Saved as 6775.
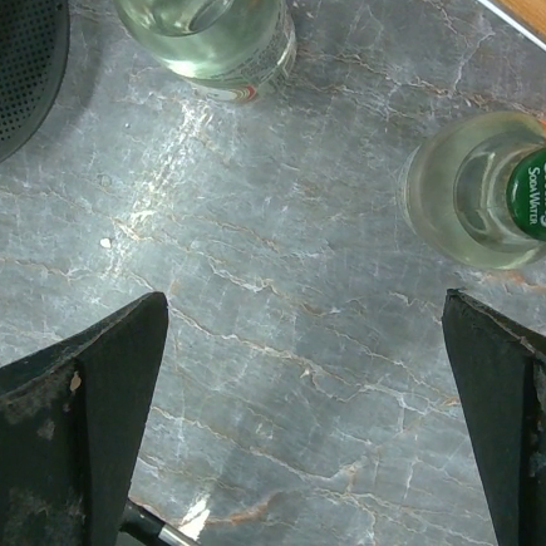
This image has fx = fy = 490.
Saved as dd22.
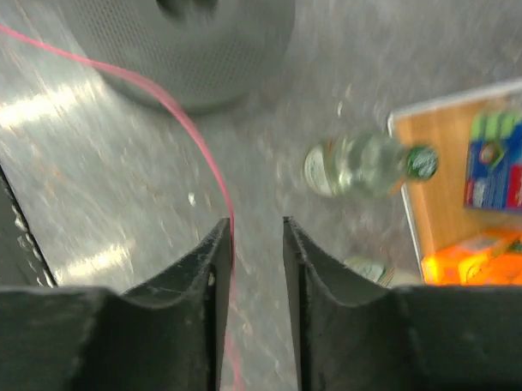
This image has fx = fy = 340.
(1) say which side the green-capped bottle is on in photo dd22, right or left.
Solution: Right.
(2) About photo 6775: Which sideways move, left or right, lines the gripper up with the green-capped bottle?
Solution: Right.
